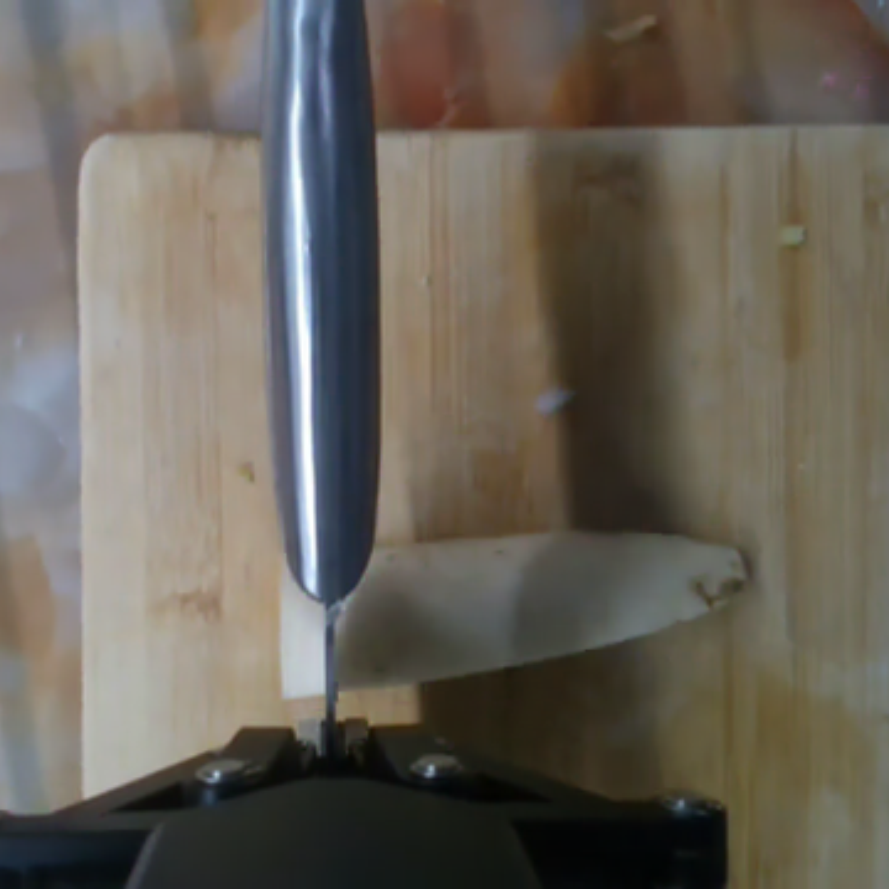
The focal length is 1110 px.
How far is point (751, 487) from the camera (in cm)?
31.1
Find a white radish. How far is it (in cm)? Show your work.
Pixel: (546, 606)
Endpoints: (530, 535), (546, 660)
Span in pixels = √((546 - 530)² + (660 - 535)²) = 126 px
Actual span ≈ 3.4 cm
Distance from the camera = focal length · actual span / span in pixels = 1110 · 3.4 / 126 = 30.0 cm
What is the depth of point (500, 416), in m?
0.31
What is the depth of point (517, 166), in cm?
31.1
